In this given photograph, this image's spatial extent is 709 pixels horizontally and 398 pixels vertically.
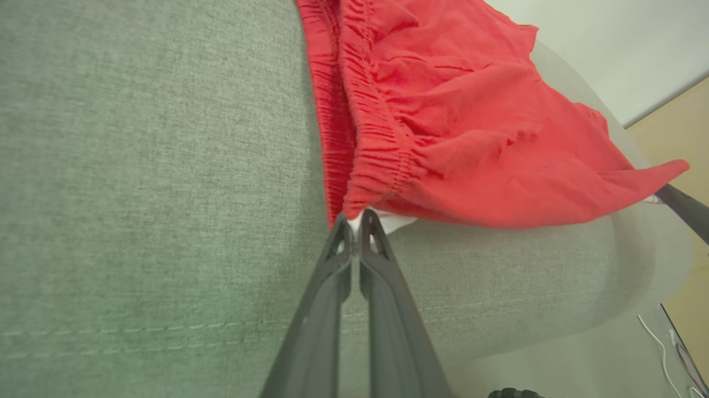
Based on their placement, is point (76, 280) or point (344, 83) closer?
point (76, 280)

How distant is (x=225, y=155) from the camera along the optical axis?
0.110 m

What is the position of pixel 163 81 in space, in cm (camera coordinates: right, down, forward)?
(-7.6, -4.7, 10.8)

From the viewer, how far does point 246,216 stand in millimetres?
106

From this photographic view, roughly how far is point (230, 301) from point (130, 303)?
3.1 cm

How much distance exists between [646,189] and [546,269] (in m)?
0.127

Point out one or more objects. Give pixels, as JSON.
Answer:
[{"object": "waistband", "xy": [380, 148]}]

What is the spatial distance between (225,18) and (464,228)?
0.174m

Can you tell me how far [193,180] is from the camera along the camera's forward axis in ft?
0.332

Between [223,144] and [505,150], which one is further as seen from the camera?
[505,150]

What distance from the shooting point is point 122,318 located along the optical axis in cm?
8.3

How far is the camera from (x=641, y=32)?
0.706 metres

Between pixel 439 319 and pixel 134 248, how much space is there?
0.146m

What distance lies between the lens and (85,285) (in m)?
0.079

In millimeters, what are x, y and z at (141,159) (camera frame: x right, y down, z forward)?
(-75, -14, 95)

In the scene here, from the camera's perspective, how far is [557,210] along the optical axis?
7.51 inches

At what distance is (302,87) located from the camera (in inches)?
5.56

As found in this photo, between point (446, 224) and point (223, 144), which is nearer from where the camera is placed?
point (223, 144)
